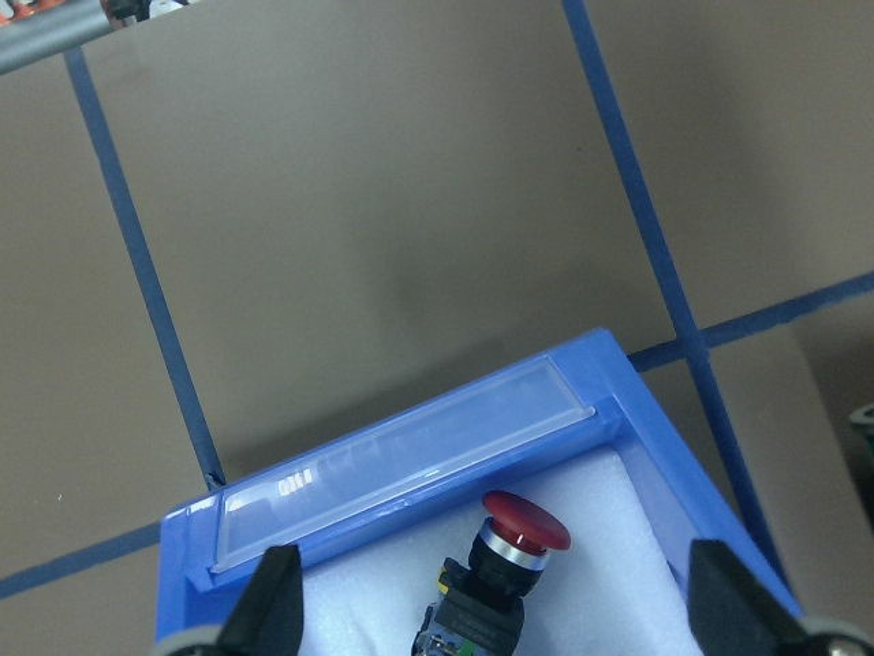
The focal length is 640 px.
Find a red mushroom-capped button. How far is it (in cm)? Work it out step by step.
Location: (520, 520)
Endpoints: (482, 499), (564, 548)
Apparent span = sqrt((564 - 482)**2 + (548 - 499)**2) = 96 px
Physical span ~ 3.7 cm
Depth = focal length * physical span / apparent span = 640 * 3.7 / 96 = 24.7 cm
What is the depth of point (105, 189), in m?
0.32
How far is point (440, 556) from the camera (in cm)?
29.4
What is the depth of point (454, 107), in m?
0.31
